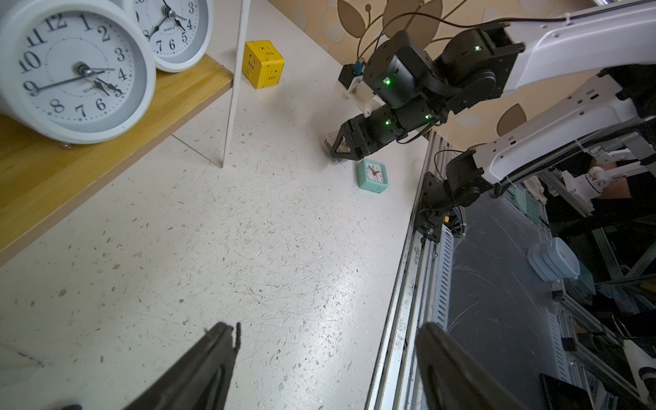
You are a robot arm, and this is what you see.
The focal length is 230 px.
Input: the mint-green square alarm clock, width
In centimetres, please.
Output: 7.1cm
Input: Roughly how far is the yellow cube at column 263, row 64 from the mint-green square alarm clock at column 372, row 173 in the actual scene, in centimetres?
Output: 29.5cm
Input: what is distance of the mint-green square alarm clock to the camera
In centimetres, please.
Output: 49.0cm
